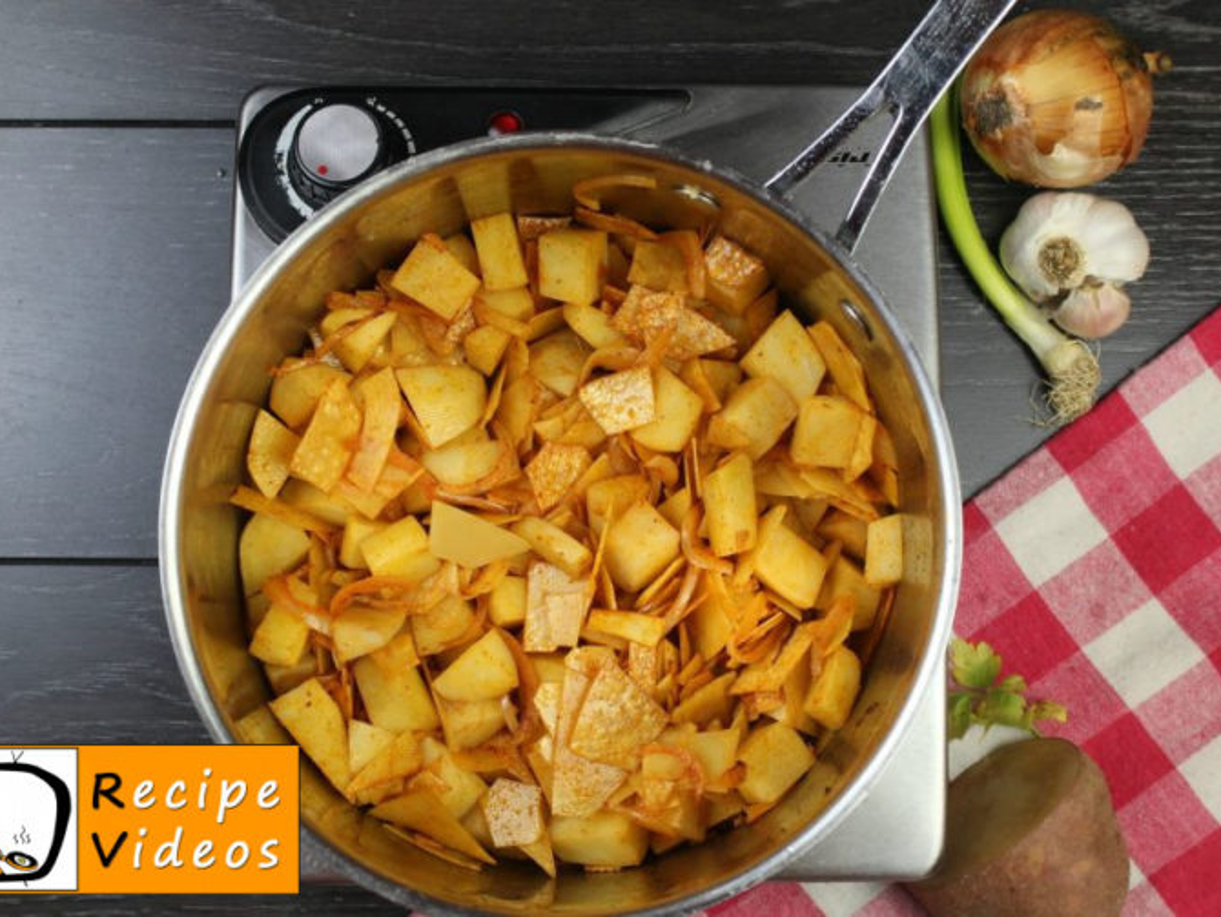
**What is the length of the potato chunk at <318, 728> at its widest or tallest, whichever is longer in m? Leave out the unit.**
0.04

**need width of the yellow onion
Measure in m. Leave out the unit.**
0.07

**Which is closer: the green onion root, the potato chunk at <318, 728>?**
potato chunk

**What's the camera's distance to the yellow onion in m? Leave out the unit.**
0.68

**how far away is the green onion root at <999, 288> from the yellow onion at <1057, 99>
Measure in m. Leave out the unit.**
0.08

